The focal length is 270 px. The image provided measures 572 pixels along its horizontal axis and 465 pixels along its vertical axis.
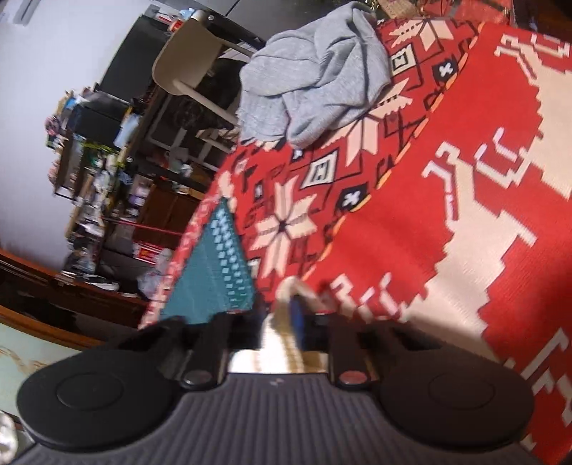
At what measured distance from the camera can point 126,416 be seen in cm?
3.8

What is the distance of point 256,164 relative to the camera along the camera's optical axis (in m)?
0.324

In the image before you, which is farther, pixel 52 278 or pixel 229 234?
pixel 52 278

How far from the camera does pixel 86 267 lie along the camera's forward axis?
181.8 cm

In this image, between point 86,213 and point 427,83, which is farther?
point 86,213

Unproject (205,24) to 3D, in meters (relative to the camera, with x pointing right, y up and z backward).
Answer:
(-0.363, 1.094, -1.017)

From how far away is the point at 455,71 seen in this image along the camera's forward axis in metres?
0.127

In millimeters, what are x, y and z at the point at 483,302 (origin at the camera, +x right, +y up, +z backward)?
(94, -30, -90)

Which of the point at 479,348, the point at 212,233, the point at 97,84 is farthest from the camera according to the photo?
the point at 97,84

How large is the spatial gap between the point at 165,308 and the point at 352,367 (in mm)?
479

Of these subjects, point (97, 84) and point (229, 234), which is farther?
point (97, 84)

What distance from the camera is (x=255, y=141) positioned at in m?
0.360

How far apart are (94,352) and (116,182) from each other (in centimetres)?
178.6

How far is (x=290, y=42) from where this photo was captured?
27.0 centimetres

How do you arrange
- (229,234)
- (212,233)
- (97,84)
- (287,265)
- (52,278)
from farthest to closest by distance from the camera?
(52,278) → (97,84) → (212,233) → (229,234) → (287,265)

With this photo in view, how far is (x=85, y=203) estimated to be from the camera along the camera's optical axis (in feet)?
5.439

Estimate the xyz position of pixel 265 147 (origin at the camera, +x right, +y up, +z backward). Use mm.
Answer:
(-13, 111, -324)

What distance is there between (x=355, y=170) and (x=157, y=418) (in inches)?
7.45

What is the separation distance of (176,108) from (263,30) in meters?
0.788

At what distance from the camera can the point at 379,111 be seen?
18.1cm

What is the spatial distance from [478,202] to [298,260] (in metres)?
0.138

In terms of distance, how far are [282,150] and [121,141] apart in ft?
4.529

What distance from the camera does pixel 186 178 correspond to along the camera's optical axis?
151.9 centimetres
